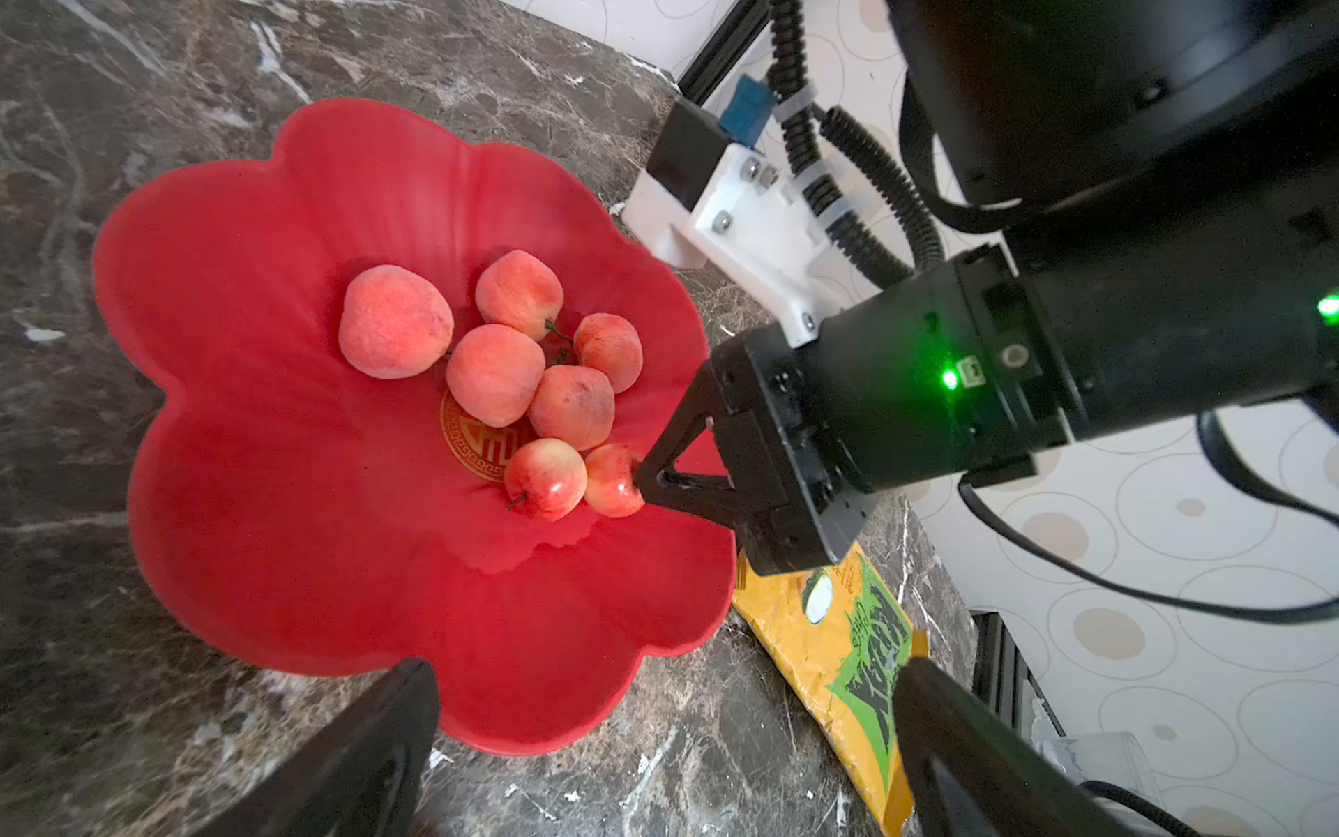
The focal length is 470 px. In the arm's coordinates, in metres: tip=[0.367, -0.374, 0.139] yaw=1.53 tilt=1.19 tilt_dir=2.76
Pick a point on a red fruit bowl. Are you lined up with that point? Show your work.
Red fruit bowl: pixel (337, 550)
Where the gripper would land if lowered vertically: (504, 710)
Gap right in the picture ≈ -0.056 m
Gap up in the picture ≈ 0.043 m
Picture right, in the arm's axes = (cos(yaw), sin(yaw)) = (cos(1.53), sin(1.53)) = (0.041, 0.999)
Picture up, in the arm's axes = (-sin(yaw), cos(yaw)) = (-0.999, 0.041)
Move = gap right × picture right + gap up × picture up = -0.056 × (0.041, 0.999) + 0.043 × (-0.999, 0.041) = (-0.045, -0.054) m
Target = tip + move = (0.367, -0.374) + (-0.045, -0.054) = (0.322, -0.428) m
Distance to move = √((-0.045)² + (-0.054)²) = 0.070 m
Lined up (within 0.02 m)? 0.070 ≥ 0.02, so no
